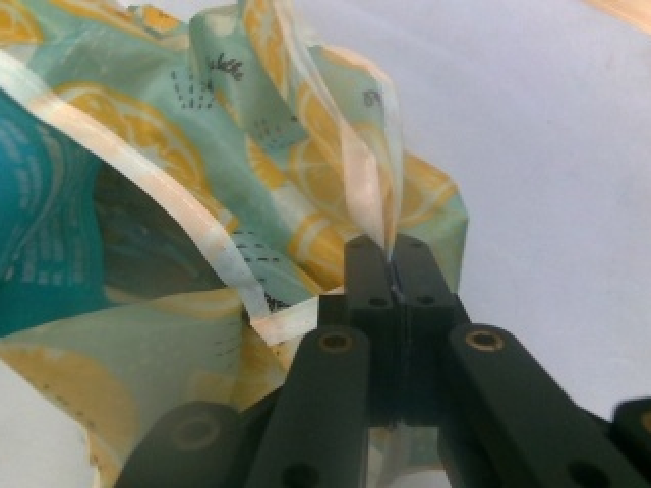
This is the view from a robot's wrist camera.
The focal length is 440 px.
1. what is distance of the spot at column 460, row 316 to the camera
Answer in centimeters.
8.0 cm
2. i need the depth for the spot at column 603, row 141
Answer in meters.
0.258 m
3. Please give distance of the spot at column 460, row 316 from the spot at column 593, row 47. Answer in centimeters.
27.7 cm
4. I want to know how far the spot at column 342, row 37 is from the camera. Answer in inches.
11.8 in
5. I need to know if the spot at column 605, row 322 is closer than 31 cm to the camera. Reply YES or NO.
YES
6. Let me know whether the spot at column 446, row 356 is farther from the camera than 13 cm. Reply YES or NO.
NO
